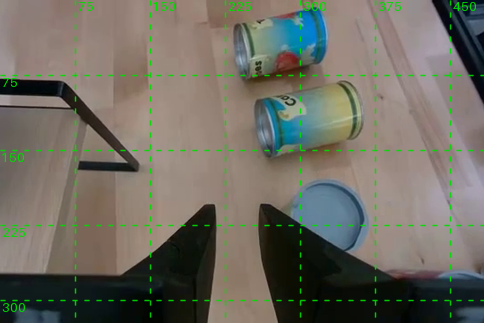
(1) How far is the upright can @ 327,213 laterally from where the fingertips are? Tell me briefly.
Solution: Estimate: 3.6 inches to the right.
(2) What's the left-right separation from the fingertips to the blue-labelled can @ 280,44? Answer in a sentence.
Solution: It's 2.8 inches to the right.
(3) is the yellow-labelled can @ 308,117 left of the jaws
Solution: No
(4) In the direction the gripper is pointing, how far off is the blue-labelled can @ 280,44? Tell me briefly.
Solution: 10.6 inches ahead.
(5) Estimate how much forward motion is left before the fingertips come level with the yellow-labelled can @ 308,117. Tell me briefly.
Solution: Looks like 7.9 inches.
